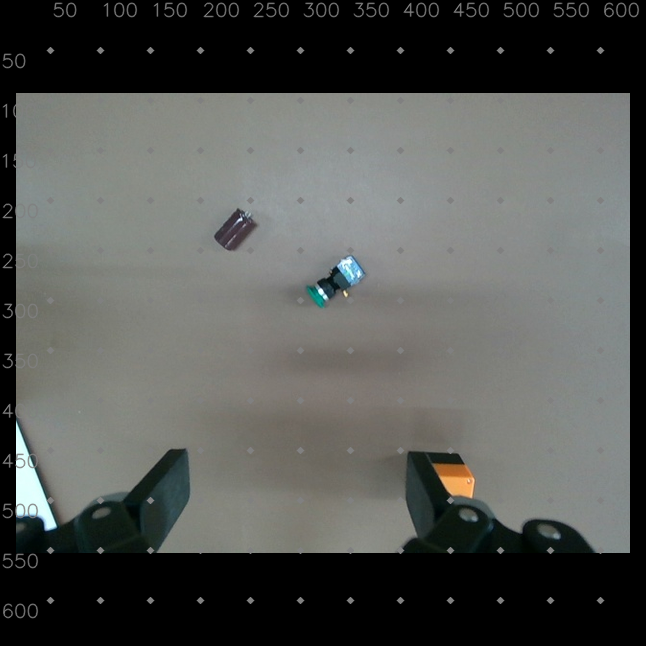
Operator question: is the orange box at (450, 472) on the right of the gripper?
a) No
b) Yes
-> b) Yes
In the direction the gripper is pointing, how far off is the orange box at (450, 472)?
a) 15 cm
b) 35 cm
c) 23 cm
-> b) 35 cm
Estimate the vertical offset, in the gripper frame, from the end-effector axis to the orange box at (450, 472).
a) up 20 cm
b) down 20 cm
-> b) down 20 cm
